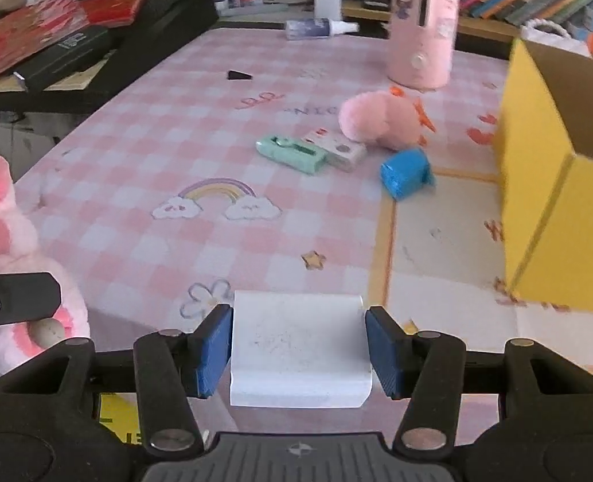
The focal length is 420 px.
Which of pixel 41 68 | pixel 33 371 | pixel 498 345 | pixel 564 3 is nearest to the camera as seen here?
pixel 33 371

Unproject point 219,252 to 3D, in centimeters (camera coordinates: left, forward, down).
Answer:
(5.7, 31.2, 0.8)

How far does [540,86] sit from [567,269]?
0.131m

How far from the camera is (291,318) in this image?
13.8 centimetres

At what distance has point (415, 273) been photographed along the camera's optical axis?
0.961 feet

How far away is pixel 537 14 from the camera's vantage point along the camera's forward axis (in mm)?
604

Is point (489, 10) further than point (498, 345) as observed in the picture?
Yes

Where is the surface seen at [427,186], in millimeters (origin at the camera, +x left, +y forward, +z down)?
(-115, 363, -47)

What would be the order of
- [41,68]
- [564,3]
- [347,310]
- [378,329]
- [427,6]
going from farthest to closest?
[564,3] > [41,68] > [427,6] > [347,310] > [378,329]

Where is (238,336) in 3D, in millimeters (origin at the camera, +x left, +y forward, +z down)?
(18, 130, 30)

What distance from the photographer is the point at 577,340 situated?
0.795 feet

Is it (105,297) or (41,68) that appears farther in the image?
(41,68)

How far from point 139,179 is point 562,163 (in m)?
0.342

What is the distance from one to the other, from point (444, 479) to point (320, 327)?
0.088m

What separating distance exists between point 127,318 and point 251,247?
0.341 ft

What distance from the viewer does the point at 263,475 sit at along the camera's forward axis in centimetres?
5.1

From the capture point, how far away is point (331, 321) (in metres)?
0.138

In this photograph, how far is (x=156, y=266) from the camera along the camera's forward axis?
302 mm

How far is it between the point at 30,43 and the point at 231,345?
2.536 feet

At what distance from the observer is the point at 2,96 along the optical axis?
1.852 ft

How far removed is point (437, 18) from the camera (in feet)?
1.432

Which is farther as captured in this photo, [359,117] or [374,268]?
[359,117]

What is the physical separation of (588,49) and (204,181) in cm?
62.6
